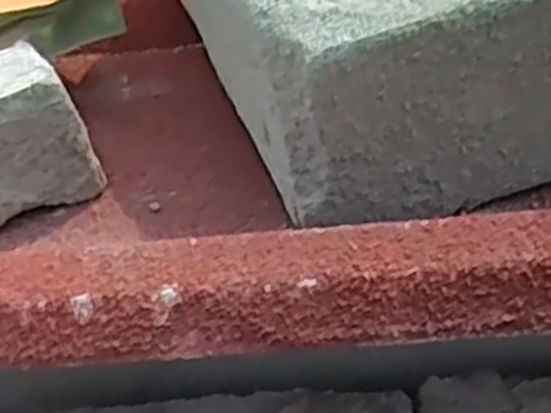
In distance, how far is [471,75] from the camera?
0.255m

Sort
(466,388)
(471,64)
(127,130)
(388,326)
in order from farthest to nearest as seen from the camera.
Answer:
(127,130)
(466,388)
(471,64)
(388,326)

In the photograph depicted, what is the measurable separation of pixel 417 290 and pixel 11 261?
0.105m

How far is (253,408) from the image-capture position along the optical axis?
29.7cm

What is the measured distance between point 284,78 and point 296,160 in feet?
0.085

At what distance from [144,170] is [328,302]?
0.136 meters

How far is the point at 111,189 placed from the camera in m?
0.331

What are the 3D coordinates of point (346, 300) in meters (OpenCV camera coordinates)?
(0.017, 0.022, 0.221)

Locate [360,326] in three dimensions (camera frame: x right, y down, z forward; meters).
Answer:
(0.020, 0.028, 0.220)

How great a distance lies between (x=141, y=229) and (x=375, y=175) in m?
0.085

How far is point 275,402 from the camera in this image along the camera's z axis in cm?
29.6

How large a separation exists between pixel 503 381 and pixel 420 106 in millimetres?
94

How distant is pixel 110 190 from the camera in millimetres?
331

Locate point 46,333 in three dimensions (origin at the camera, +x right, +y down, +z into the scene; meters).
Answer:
(-0.056, 0.031, 0.229)

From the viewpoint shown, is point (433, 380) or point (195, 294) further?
point (433, 380)

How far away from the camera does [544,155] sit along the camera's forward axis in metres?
0.283

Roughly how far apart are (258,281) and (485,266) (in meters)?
0.054

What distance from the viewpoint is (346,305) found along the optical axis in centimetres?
22.1

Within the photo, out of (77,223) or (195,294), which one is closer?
(195,294)

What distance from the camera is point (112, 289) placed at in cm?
23.0

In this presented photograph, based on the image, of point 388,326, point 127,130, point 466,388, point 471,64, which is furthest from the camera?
point 127,130

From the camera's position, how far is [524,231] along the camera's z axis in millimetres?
225

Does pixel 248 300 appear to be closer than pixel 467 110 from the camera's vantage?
Yes
